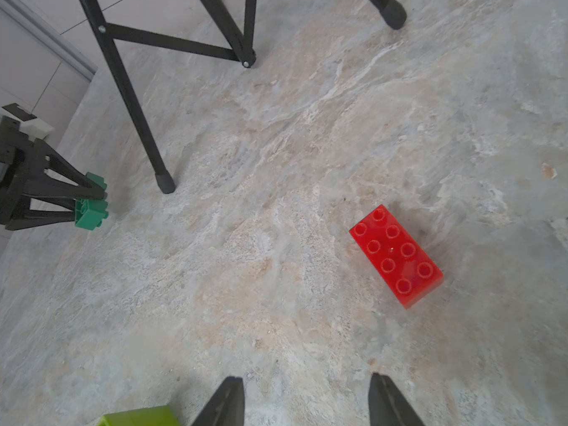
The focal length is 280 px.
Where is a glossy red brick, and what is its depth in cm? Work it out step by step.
Pixel: (396, 256)
Endpoints: (377, 270), (415, 241)
Size in pixels = √((415 - 377)² + (270 - 241)²) = 48 px
Physical size ≈ 3.1 cm
Distance from the camera = focal length · physical size / size in pixels = 280 · 3.1 / 48 = 18.1 cm
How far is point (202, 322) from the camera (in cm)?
26.7
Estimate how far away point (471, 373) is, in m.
0.169
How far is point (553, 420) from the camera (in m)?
0.148
